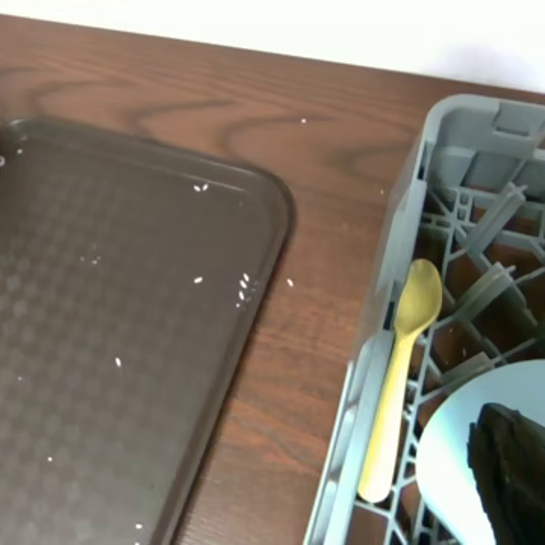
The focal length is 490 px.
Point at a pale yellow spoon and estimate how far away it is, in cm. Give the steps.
Location: (421, 300)
Opposite edges: (365, 499), (431, 264)
Span in the image = sqrt((431 - 365)**2 + (499 - 264)**2) = 244 px
Physical span ~ 15.7 cm
Depth = focal length * physical span / span in the image = 490 * 15.7 / 244 = 31.5 cm
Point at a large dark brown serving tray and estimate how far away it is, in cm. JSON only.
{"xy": [77, 317], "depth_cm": 39.1}
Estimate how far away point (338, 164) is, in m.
0.41
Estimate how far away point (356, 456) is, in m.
0.24
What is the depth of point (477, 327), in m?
0.34
